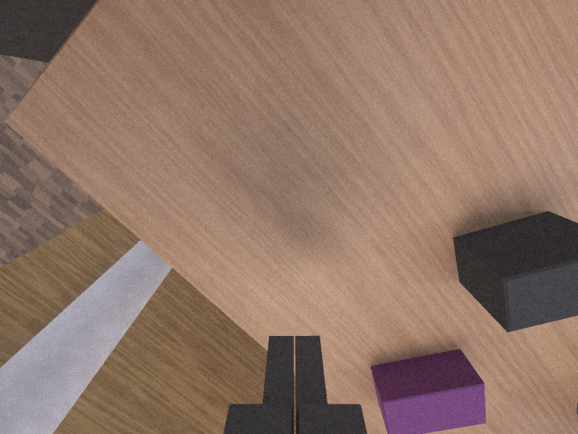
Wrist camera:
Need depth of the spot at 559,88 from the camera.
[A] 22.6 cm
[B] 15.5 cm
[C] 32.9 cm
[B]
what's the real distance the spot at 376,11 to the block at 429,393
[A] 13.3 cm
[B] 60.5 cm
[C] 36.5 cm
[D] 22.1 cm
[D]
Which is farther away in this picture, the block at 429,393 or the spot at 270,113?
[A] the spot at 270,113
[B] the block at 429,393
[B]
What is the depth value of the spot at 334,51?
[A] 14.9 cm
[B] 23.5 cm
[A]
Estimate, in the real 3D scene, the distance from the spot at 270,113 to the spot at 334,51.
[A] 4.3 cm
[B] 3.0 cm
[C] 2.1 cm
[A]
